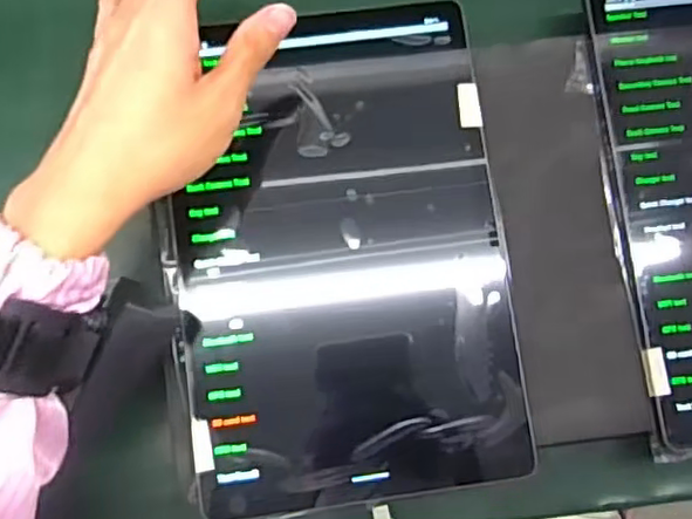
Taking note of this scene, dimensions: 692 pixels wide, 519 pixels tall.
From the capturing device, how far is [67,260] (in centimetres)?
27.5

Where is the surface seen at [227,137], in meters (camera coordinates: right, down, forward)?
(-0.052, -0.054, 0.318)

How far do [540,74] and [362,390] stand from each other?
0.197m

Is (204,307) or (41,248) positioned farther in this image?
(204,307)

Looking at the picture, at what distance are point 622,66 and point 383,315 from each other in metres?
0.190

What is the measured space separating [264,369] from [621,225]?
203 millimetres

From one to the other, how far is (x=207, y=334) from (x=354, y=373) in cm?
7.6

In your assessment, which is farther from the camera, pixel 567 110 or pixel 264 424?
pixel 567 110

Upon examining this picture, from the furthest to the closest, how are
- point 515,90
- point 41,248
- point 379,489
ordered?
point 515,90, point 379,489, point 41,248

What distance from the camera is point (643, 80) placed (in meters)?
0.385

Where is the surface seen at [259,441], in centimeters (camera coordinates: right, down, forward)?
(-4.3, 9.0, 35.5)

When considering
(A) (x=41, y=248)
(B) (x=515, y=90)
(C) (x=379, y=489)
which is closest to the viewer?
(A) (x=41, y=248)

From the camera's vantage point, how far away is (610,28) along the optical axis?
1.277ft

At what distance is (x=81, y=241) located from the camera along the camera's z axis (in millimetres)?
280

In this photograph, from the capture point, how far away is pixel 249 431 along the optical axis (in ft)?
1.167

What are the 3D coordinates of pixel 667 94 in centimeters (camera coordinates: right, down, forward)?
(17.6, -9.0, 38.6)

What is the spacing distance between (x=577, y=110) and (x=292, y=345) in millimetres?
202

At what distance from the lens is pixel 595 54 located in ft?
1.275

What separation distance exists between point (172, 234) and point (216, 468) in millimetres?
118

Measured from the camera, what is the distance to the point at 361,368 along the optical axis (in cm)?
35.9

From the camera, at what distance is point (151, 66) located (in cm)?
29.1

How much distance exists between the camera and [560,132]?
39.2 cm

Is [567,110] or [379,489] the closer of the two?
[379,489]
